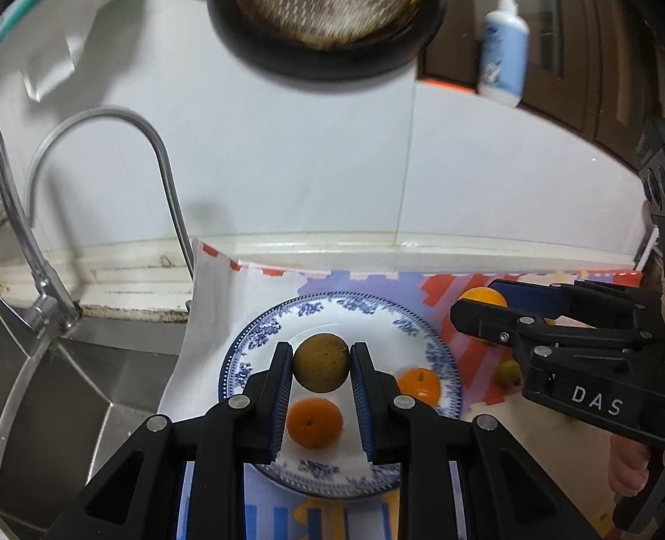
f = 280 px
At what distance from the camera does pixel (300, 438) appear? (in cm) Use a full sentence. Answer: In this image, the depth of pixel (300, 438) is roughly 16.8 centimetres.
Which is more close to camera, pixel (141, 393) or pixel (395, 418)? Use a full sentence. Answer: Between pixel (141, 393) and pixel (395, 418), the lens is nearest to pixel (395, 418).
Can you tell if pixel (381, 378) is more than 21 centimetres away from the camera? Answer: No
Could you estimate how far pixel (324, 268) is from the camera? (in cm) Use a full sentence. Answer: From the lens, pixel (324, 268) is about 34.6 centimetres away.
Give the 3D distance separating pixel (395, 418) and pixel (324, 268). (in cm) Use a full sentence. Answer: Measured point to point, pixel (395, 418) and pixel (324, 268) are 28.2 centimetres apart.
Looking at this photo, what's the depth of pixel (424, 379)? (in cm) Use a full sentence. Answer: Relative to the camera, pixel (424, 379) sits at a depth of 20.0 centimetres.
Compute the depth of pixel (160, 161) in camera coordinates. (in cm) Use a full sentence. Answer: Pixel (160, 161) has a depth from the camera of 17.3 centimetres.
